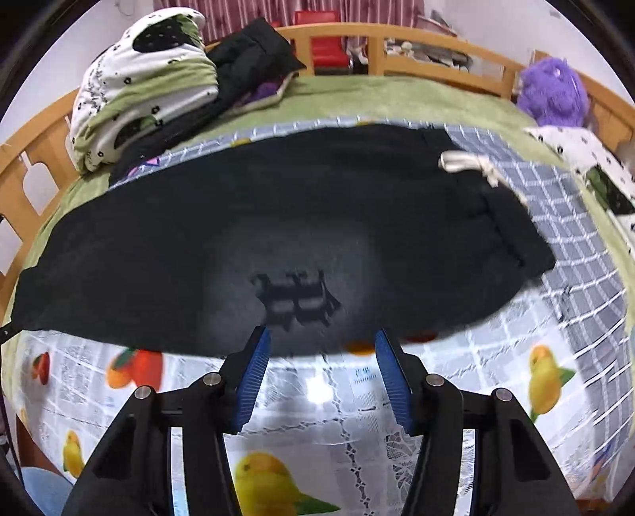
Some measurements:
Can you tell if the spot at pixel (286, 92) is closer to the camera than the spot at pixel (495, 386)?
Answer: nope
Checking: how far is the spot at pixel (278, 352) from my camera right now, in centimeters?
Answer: I'd say 17.8 cm.
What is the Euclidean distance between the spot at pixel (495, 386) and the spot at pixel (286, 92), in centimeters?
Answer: Around 86.7 cm.
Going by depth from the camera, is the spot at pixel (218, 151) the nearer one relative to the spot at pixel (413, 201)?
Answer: nope
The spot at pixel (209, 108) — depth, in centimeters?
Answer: 47.3 cm from the camera.
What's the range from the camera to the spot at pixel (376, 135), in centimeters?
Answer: The spot at pixel (376, 135) sits about 33.3 cm away.
